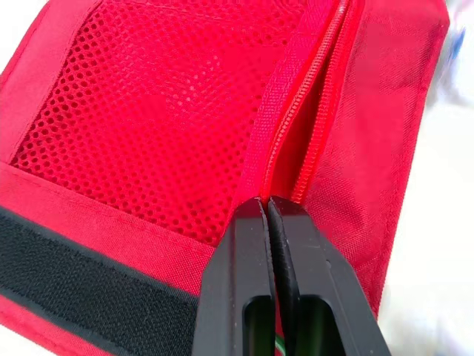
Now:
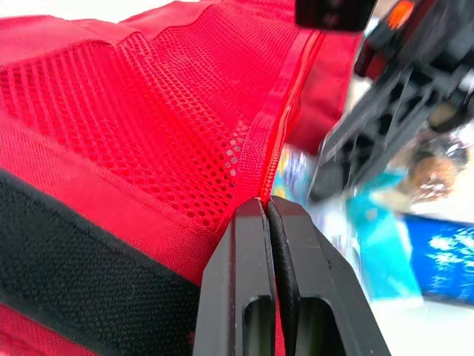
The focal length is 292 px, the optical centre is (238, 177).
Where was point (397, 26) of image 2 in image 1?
out of view
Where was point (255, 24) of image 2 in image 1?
out of view
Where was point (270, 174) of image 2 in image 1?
moved
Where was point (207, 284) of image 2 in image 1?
on the gripper
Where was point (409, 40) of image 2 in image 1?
out of view
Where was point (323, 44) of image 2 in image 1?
out of view
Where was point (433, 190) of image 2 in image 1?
out of view
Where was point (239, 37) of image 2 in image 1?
out of view
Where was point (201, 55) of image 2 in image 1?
out of view
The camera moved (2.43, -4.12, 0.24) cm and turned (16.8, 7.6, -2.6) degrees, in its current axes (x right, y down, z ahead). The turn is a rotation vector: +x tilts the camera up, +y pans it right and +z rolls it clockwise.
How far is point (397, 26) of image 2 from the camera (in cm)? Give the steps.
Same point in image 1: out of view, so can't triangulate
Depth ≈ 12.3 cm
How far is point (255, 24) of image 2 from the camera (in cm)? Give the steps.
Same point in image 1: out of view, so can't triangulate
Depth ≈ 17.8 cm
